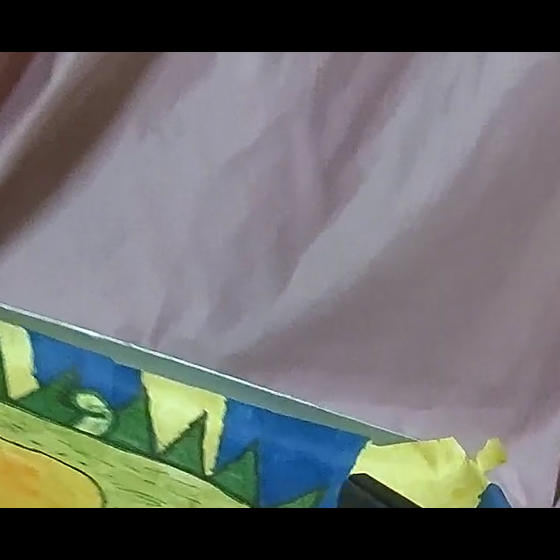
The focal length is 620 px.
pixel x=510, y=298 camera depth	506 millimeters
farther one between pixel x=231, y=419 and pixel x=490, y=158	pixel x=490, y=158
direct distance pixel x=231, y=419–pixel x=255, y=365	114 millimeters
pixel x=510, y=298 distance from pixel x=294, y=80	248 millimeters
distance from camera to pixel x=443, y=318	501 millimeters
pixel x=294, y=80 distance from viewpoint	456 millimeters
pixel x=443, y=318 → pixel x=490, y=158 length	136 millimeters
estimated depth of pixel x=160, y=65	455 millimeters
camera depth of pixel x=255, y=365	485 millimeters
